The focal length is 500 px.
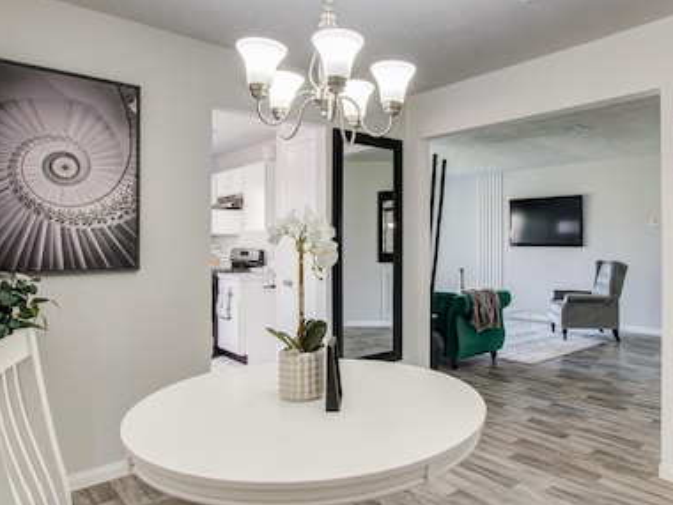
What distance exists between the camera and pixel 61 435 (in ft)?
8.97

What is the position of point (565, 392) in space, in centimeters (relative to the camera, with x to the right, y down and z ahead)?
(196, 119, 409)

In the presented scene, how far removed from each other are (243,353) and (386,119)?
279 centimetres

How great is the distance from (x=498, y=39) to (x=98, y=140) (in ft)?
7.63

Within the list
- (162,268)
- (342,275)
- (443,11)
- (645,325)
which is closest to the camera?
(443,11)

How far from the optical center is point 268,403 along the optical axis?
64.0 inches

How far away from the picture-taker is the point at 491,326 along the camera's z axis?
4.98 meters

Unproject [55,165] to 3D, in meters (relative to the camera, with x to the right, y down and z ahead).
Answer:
(-1.38, -0.44, 2.64)

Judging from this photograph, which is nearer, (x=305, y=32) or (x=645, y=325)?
(x=305, y=32)

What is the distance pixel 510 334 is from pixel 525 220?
2.11 m

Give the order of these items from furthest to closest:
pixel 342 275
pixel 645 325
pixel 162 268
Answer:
pixel 645 325
pixel 342 275
pixel 162 268

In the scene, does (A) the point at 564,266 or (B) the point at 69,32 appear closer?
(B) the point at 69,32

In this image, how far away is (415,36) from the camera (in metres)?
2.86

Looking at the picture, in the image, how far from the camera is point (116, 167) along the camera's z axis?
2.80 meters

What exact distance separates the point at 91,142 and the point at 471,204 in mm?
7119

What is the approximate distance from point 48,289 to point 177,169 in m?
0.91

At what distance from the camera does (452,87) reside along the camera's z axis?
12.4 feet

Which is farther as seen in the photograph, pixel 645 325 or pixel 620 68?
pixel 645 325

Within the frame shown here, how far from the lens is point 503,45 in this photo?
296 cm

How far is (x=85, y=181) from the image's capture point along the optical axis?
2722mm

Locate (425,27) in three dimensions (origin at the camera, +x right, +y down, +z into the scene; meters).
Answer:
(0.51, -1.27, 2.74)

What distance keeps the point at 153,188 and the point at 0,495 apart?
2.03 metres

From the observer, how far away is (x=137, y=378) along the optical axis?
2.93 m
